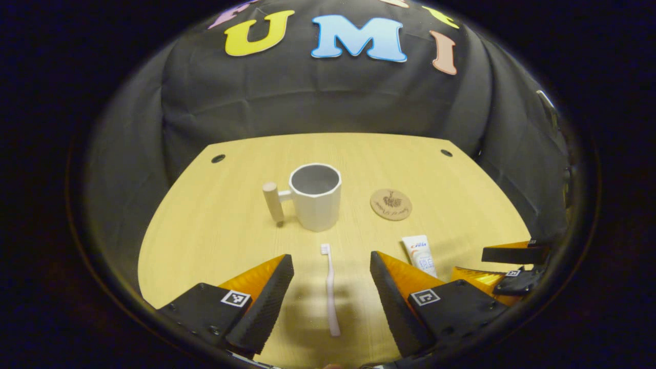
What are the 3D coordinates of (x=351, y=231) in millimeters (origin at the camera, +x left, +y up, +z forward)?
(-45, -97, 296)

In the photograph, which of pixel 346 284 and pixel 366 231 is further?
pixel 366 231

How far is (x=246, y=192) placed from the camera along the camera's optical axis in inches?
14.62

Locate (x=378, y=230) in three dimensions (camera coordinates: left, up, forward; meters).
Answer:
(-0.099, -0.097, 0.296)

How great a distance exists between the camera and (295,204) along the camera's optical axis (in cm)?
26.3

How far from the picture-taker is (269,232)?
290mm

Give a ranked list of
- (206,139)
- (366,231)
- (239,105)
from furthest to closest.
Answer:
(206,139)
(239,105)
(366,231)

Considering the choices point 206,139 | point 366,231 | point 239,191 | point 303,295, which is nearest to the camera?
point 303,295

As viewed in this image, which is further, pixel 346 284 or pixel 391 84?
pixel 391 84

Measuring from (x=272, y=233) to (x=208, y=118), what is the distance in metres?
0.742

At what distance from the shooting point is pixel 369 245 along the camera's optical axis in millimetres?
271

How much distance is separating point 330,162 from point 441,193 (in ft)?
1.102

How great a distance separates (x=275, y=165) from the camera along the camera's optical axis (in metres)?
0.460

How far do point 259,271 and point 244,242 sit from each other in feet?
0.671

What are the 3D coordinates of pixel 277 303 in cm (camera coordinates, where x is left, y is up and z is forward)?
(3.6, -9.5, 8.3)

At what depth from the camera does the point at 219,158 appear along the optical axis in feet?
1.645

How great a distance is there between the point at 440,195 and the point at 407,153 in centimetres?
23.0

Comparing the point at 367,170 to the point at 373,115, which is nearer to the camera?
the point at 367,170

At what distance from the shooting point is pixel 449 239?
0.846ft

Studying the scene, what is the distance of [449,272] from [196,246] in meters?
0.521

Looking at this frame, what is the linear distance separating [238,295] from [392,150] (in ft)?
1.957

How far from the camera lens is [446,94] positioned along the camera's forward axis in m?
0.487

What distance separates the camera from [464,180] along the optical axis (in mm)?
400
